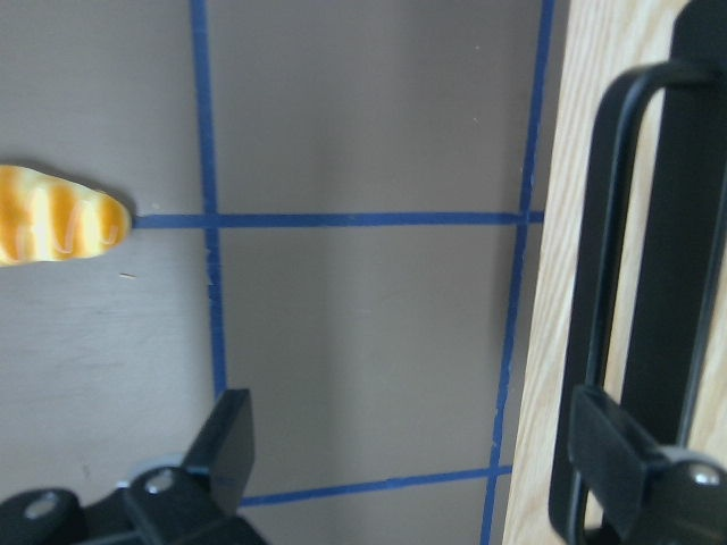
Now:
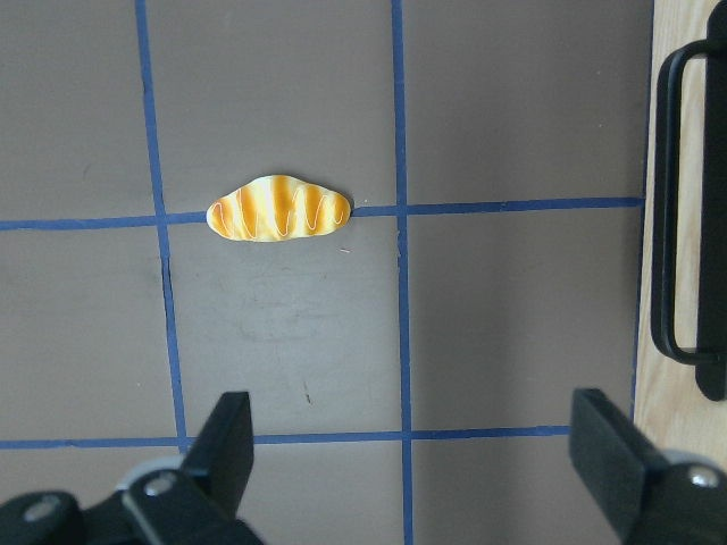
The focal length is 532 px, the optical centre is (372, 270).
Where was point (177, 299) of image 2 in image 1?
out of view
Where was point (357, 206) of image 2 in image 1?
[143, 213]
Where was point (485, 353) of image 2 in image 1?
[326, 401]
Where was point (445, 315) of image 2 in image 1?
[274, 357]
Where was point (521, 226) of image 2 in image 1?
[374, 245]
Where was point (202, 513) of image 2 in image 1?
on the gripper
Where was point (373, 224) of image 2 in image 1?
[169, 239]
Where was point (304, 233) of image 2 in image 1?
[53, 256]
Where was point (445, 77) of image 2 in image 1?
[272, 35]
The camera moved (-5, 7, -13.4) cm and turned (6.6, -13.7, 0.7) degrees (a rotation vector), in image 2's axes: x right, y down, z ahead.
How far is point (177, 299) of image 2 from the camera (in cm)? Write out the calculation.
Match in image 1: out of view, so can't triangulate
Depth by eye ≈ 54.3 cm
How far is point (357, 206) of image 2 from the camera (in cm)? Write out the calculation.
Match in image 1: (143, 213)
Lens distortion: small
Corrected for the turn = (143, 213) rotated by (-6.6, 13.7, -0.7) degrees = (283, 278)
Shift in x = 283 - 357 = -74 px
Pixels from centre = 283 - 372 = -89 px
Depth = (focal length · move right - pixels from centre · move ahead) / shift = (532 · (-5) - (-89) · (-13.4)) / (-74) = (-2660 - 1192.6) / (-74) = -3852.6 / (-74) = 52.1 cm
